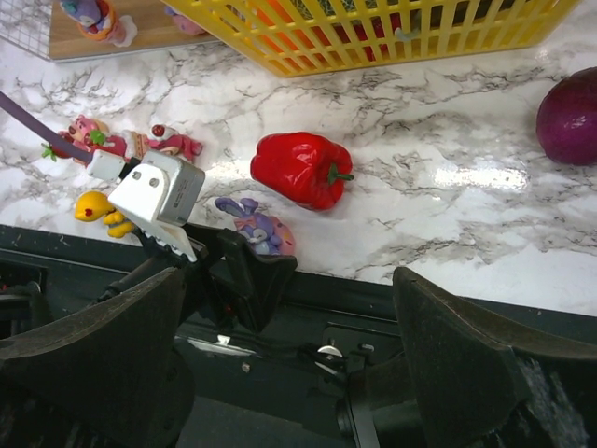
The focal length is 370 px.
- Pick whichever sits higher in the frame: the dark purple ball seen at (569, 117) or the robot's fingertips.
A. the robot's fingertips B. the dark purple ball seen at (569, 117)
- B
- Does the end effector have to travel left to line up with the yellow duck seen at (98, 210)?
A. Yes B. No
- A
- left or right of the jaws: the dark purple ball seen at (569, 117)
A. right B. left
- A
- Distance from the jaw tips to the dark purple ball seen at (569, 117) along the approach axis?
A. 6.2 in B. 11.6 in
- A
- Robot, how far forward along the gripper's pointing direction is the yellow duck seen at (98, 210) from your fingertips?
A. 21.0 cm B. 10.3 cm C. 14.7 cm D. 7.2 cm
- A
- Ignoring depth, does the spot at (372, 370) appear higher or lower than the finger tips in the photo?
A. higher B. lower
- B
